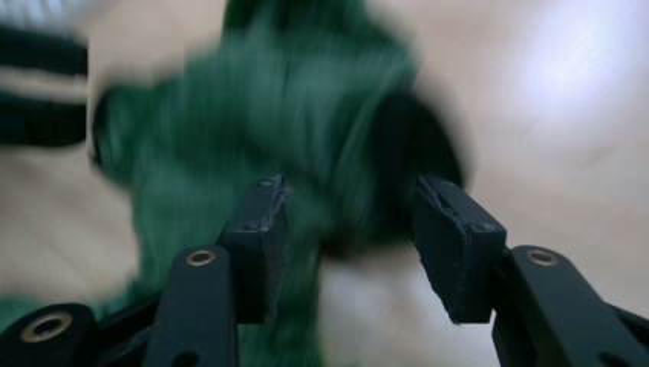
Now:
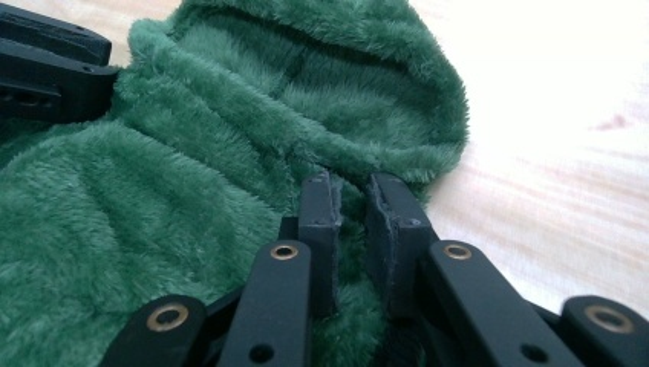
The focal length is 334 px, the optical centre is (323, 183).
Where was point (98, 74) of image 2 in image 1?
moved
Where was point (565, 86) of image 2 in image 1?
[552, 131]
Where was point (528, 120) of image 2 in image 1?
[518, 160]
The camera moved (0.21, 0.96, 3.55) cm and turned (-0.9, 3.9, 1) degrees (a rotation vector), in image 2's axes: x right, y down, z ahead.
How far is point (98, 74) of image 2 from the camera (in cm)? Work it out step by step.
Match in image 1: it moved, so can't triangulate
Depth by eye ≈ 10.4 cm
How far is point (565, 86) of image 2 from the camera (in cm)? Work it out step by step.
Match in image 1: (552, 131)
Lens distortion: small
Corrected for the turn = (552, 131) rotated by (0.9, -3.9, -1) degrees = (520, 124)
Parallax in x = 520 - 565 = -45 px
Pixels from centre = 520 - 323 = 197 px
Depth = (focal length · move right - pixels from centre · move ahead) / parallax = (334 · 0.21 - 197 · 3.55) / (-45) = (70.14 - 699.35) / (-45) = -629.21 / (-45) = 14.0 cm
